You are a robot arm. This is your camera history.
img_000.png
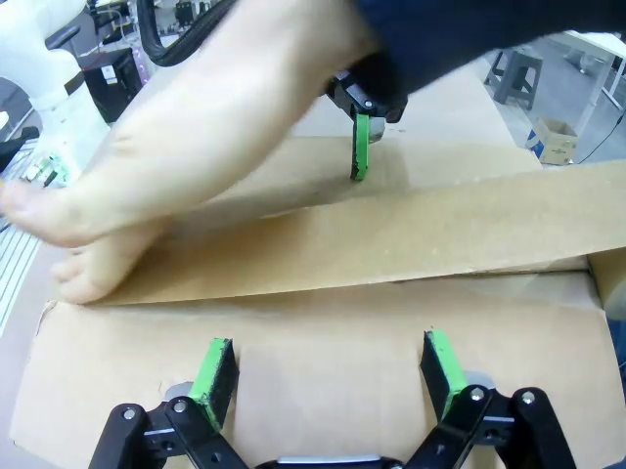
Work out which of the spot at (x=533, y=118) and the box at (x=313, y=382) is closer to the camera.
the box at (x=313, y=382)

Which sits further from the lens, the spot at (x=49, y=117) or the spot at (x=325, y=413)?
the spot at (x=49, y=117)

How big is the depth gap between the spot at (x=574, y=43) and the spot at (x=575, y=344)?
29.9 inches

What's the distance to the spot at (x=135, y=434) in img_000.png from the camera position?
3.6 inches

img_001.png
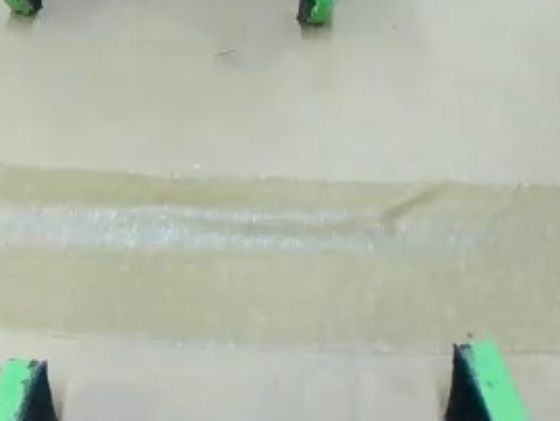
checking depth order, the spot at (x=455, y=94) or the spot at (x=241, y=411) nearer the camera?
the spot at (x=241, y=411)

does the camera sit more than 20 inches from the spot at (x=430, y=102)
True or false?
false

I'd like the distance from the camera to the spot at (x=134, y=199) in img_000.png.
4.5 inches

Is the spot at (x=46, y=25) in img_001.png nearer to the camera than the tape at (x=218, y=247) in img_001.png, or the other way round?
the tape at (x=218, y=247) in img_001.png

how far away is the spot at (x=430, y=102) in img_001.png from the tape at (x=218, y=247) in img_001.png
3.0 inches

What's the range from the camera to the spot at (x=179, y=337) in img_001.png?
6.7 inches

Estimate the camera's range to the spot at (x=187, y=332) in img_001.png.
6.7 inches

